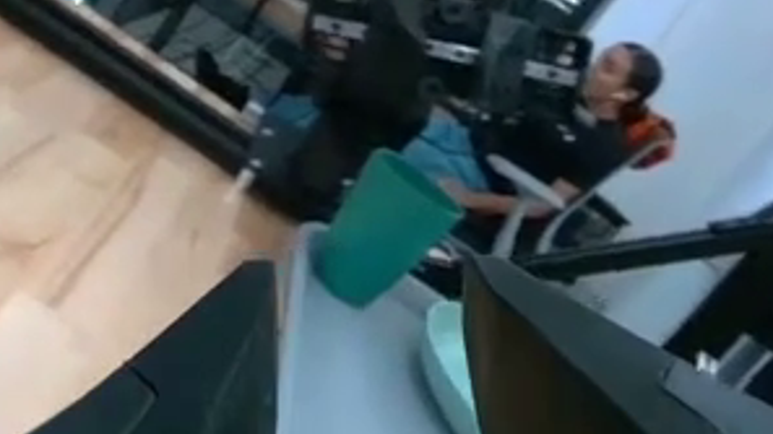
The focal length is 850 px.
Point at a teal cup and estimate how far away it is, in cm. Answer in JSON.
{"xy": [396, 217], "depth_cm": 59.2}
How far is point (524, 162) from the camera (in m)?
2.44
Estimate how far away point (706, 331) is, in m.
0.74
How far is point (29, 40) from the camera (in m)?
0.69
